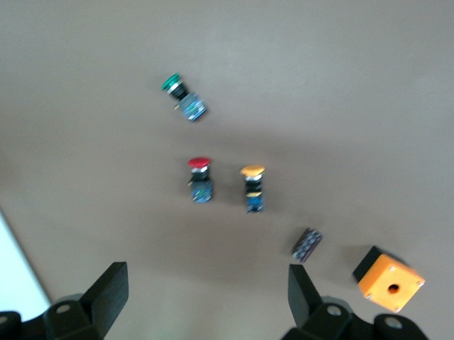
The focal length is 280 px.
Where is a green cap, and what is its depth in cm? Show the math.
Pixel: (174, 79)
Edge pixels: (161, 89), (179, 75)
Span in pixels = √((179 − 161)² + (89 − 75)²) = 23 px
Physical span ≈ 3.5 cm
Depth = focal length × physical span / span in pixels = 280 × 3.5 / 23 = 42.6 cm
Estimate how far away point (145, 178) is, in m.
0.515
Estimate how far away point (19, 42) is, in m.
0.461
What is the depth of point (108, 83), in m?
0.472
